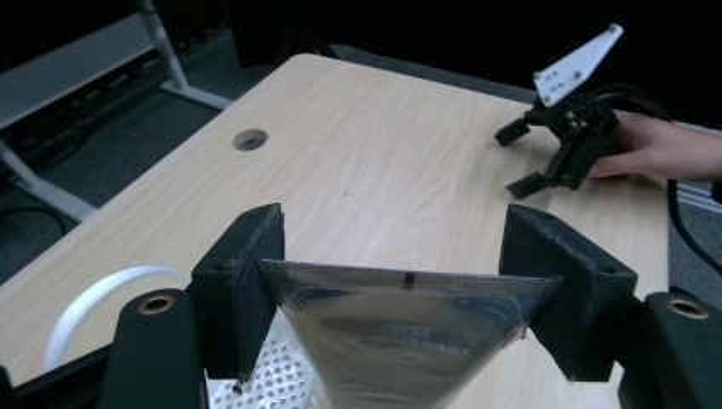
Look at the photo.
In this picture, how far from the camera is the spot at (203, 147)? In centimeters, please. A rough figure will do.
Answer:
52 centimeters
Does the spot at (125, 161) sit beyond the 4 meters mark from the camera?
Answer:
no
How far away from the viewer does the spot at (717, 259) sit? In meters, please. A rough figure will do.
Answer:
1.11 meters
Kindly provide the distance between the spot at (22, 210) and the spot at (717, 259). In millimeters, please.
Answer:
2358 millimeters
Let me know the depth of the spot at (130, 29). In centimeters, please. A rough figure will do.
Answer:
160 centimeters
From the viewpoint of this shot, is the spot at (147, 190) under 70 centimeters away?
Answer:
yes
